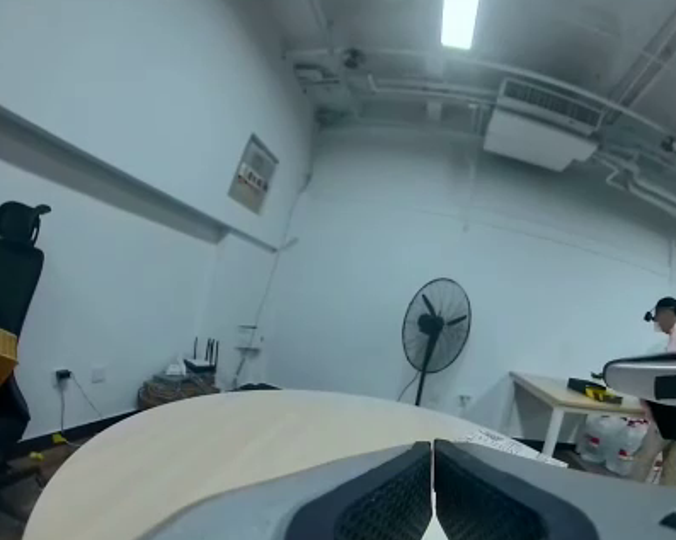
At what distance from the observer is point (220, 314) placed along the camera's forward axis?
2.212m

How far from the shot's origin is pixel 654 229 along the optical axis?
154.0 centimetres

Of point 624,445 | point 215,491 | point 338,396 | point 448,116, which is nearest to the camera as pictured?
point 215,491

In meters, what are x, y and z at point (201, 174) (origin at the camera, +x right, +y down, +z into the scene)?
(-0.946, -0.655, 1.782)

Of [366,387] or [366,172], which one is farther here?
[366,172]

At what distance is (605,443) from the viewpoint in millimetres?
1123

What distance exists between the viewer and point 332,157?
114.86 inches

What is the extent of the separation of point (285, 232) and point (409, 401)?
83.66 inches

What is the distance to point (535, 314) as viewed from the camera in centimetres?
189.1

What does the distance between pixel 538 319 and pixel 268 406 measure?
93.61 inches

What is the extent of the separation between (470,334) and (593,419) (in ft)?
5.083

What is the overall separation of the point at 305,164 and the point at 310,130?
0.383 meters

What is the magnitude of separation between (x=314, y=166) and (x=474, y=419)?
3147mm

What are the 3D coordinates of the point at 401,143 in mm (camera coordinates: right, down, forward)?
(613, -1394, 2691)

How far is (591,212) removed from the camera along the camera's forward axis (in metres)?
1.871

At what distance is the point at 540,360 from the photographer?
1.778 m

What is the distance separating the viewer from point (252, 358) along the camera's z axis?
100.26 inches

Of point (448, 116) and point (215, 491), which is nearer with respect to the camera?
point (215, 491)

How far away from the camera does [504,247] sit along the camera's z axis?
2.121 metres

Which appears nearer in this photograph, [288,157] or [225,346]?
[225,346]

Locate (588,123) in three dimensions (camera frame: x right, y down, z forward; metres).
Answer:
(1.843, -1.319, 1.335)

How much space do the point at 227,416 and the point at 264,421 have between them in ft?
0.288

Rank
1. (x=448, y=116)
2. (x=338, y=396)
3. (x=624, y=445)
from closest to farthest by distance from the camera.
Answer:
(x=338, y=396)
(x=624, y=445)
(x=448, y=116)
